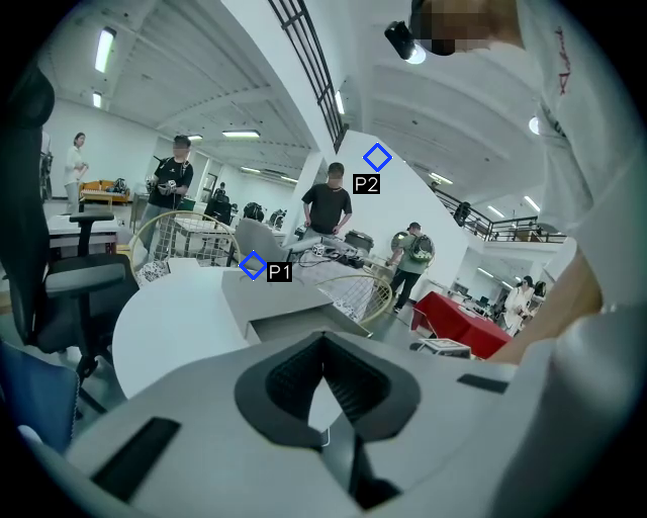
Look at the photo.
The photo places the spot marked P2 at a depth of 11 feet.
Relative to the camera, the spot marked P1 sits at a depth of 4 feet.
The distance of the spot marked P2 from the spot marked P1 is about 13 feet.
